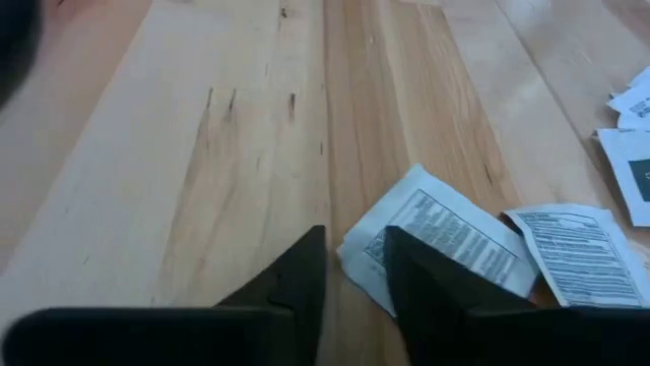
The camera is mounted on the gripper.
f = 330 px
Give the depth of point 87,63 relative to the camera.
It's about 121 mm away.
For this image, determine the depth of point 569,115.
The camera is 136 mm from point 569,115.
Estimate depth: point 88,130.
About 107 mm from the camera.
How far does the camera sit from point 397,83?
The camera is 138 mm from point 397,83.
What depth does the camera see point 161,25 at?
Point 161,25 sits about 137 mm away.
